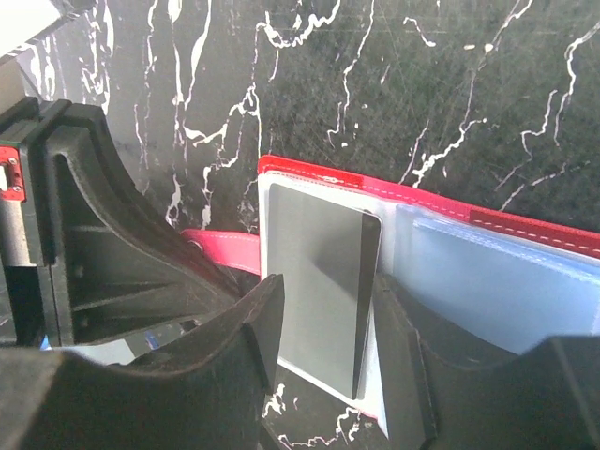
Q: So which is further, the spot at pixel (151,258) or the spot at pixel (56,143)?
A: The spot at pixel (151,258).
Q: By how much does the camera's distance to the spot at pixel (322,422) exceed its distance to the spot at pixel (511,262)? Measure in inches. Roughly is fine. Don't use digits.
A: Four inches.
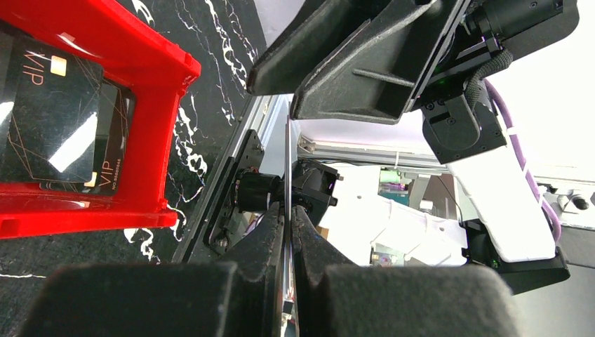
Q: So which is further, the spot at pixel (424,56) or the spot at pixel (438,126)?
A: The spot at pixel (438,126).
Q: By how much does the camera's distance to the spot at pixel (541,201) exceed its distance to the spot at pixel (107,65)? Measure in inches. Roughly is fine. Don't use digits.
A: Five inches.
